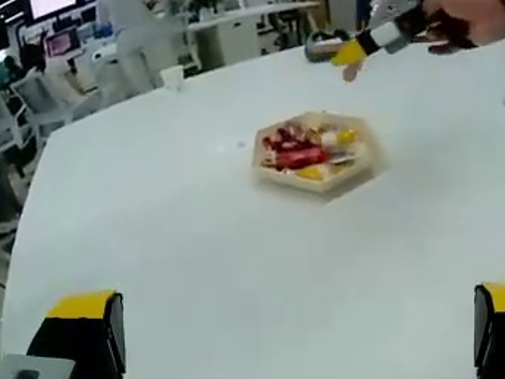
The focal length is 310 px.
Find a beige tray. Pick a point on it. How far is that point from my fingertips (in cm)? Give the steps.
Where the fingertips would meet: pixel (287, 268), depth: about 12.4 cm
Beige tray: pixel (367, 162), depth: about 44.4 cm
Forward = object depth - fingertip depth = 44.4 - 12.4 = 32.0 cm
Right of the fingertips: about 11.1 cm
Down from the fingertips: about -3.0 cm
Distance = sqrt(forward^2 + right^2 + down^2) = sqrt(32.0^2 + 11.1^2 + (-3.0)^2) = 34.0 cm
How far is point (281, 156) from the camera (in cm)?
48.9
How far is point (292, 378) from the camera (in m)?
0.215
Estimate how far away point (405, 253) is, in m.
0.320
